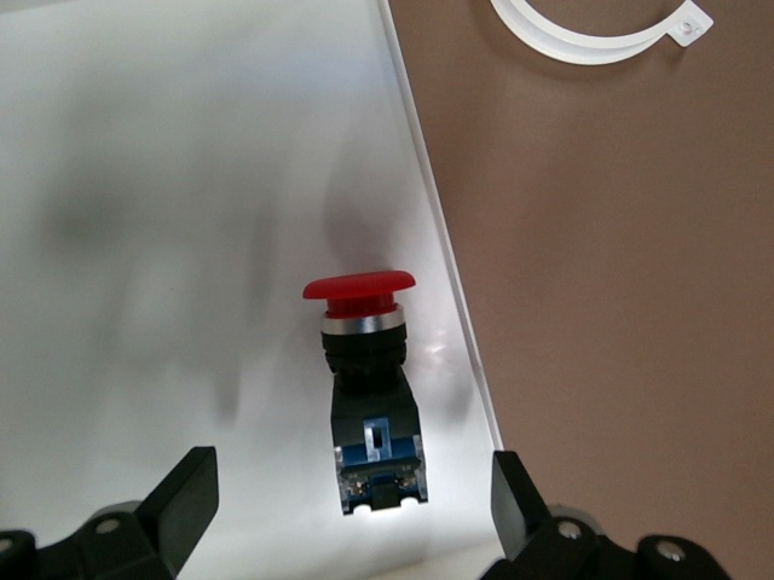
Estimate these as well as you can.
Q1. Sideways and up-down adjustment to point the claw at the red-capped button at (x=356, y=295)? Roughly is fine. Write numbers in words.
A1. left: two millimetres and up: fifty-seven millimetres

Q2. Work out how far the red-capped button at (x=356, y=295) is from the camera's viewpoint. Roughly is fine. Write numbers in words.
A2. one hundred seventy-four millimetres

